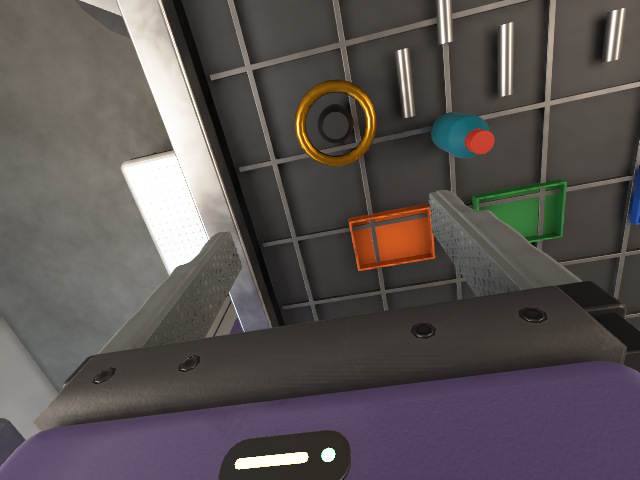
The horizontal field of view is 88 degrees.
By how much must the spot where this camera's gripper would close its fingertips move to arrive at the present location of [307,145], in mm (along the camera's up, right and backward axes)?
(129, -23, -283)

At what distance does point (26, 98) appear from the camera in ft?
4.158

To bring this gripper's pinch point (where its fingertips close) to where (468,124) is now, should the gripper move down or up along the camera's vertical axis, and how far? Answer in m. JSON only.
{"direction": "up", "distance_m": 0.143}

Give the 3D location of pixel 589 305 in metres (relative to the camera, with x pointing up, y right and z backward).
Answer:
(-0.015, 0.061, -0.075)

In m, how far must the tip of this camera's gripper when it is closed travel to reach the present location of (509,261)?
0.101

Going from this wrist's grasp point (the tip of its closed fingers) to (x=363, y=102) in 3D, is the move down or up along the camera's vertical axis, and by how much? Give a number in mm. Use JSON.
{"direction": "up", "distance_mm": 180}

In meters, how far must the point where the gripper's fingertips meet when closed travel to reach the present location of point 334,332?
0.117

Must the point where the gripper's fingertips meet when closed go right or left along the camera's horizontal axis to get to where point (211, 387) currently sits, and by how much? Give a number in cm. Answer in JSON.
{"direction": "left", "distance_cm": 2.7}

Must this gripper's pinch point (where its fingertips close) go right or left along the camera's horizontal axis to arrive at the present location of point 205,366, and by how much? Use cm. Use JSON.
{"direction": "left", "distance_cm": 3.0}

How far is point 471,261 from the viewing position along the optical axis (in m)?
0.123

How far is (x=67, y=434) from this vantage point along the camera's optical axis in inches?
2.39

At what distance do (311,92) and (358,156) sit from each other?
0.107m

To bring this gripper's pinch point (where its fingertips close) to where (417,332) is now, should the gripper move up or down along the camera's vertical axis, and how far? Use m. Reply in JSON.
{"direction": "down", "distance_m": 0.023}

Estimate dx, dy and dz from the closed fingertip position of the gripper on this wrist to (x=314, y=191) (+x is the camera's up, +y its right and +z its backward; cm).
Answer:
(7.8, -1.5, -38.0)

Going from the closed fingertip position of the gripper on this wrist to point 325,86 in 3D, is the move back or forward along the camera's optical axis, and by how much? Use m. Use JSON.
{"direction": "forward", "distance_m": 0.251}

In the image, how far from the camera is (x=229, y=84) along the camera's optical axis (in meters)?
0.503

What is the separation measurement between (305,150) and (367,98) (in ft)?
0.356

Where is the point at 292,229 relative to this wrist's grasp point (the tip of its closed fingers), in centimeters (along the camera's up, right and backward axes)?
(1.4, -5.4, -40.1)

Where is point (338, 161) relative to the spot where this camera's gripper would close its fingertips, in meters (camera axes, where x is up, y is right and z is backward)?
(0.109, 0.021, -0.291)

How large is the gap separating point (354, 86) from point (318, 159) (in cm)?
10.7
